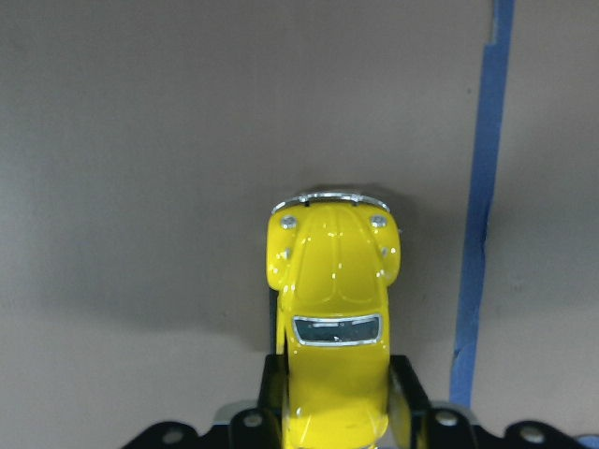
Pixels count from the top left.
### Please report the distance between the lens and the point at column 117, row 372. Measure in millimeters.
About 174 mm

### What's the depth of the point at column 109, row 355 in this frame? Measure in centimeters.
About 17.2 cm

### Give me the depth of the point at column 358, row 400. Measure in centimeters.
About 12.4 cm

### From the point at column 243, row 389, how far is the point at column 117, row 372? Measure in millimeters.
About 51 mm

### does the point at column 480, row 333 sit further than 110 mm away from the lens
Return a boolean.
True

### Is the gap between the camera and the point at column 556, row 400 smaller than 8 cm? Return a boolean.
False

